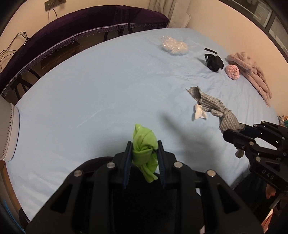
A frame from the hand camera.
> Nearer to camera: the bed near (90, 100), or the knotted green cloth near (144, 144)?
knotted green cloth
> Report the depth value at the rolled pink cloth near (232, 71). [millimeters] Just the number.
413
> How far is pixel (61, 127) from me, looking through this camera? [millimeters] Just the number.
238
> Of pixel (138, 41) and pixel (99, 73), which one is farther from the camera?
pixel (138, 41)
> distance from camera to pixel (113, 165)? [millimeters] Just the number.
75
